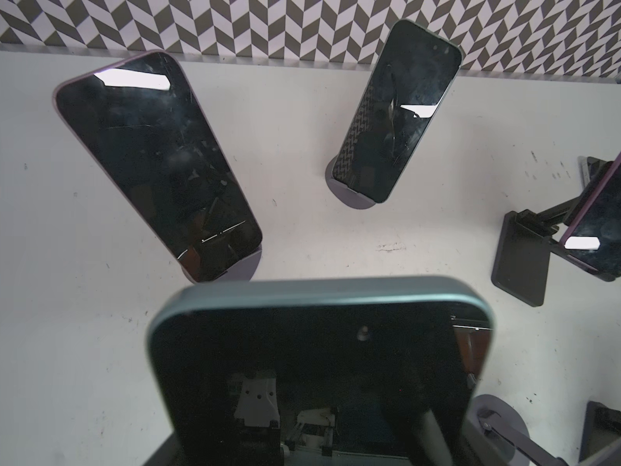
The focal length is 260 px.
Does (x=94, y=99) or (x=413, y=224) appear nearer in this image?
(x=94, y=99)

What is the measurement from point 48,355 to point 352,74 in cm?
51.2

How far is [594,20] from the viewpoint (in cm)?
44.9

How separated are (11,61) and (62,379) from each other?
389mm

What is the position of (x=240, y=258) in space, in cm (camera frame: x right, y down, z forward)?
(-6.4, 2.3, 23.6)

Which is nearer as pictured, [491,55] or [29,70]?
[29,70]

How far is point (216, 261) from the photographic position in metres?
0.221

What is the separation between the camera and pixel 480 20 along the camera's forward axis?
1.388 feet

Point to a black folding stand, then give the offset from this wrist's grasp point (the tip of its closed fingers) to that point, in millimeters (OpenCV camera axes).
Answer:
[518, 258], offset (284, -24, 265)

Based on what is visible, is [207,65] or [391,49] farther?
[207,65]

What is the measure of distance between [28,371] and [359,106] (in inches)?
15.71

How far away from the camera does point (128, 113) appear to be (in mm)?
155

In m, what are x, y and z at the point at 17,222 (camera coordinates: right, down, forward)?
(-0.312, -0.010, 0.276)

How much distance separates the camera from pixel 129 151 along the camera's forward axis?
0.160 m

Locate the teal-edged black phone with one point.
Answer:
(317, 364)

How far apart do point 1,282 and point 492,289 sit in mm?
551

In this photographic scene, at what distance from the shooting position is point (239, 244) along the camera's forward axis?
23.0 cm

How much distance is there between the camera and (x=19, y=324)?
243 mm

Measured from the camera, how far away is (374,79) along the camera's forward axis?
268mm
